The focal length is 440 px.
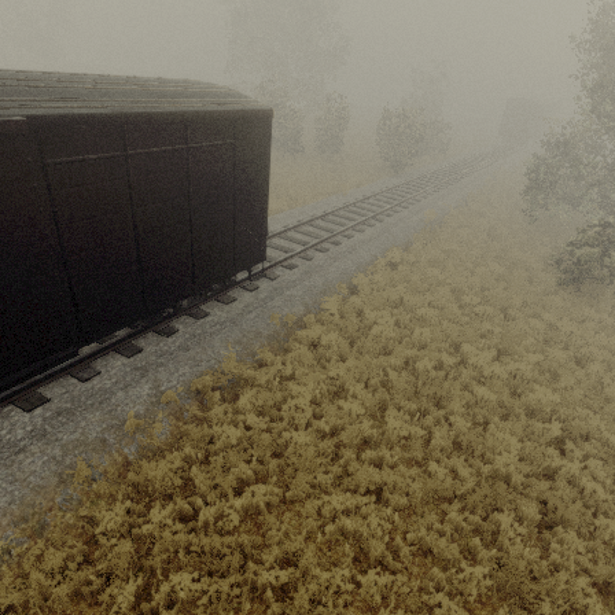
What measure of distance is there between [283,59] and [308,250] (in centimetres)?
3484

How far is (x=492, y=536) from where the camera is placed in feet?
23.6

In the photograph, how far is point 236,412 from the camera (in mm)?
9392

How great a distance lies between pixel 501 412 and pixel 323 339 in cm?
471

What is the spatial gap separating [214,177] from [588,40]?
2164 cm

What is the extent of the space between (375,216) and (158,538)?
54.6 feet

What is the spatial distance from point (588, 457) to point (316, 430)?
6031mm

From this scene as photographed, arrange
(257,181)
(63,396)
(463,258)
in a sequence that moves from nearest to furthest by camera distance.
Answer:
(63,396) → (257,181) → (463,258)

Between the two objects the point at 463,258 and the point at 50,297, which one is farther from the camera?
the point at 463,258

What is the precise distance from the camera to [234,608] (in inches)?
237

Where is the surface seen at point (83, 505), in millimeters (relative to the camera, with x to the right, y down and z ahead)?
(-3526, 3171, 7135)

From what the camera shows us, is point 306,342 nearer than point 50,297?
No

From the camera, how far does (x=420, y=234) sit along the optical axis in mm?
19922

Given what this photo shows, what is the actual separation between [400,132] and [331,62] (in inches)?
635

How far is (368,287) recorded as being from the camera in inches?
565

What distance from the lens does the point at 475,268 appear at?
17.8 meters

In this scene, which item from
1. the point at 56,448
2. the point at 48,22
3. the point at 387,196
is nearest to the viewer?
the point at 56,448

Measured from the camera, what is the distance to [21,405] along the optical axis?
26.8ft

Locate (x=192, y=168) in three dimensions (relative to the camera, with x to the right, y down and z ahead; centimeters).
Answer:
(-214, -263, 890)

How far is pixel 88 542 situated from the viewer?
6.78 meters

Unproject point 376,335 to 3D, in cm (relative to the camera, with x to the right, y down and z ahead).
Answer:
(196, 81, 1203)

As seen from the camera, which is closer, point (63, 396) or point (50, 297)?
point (50, 297)
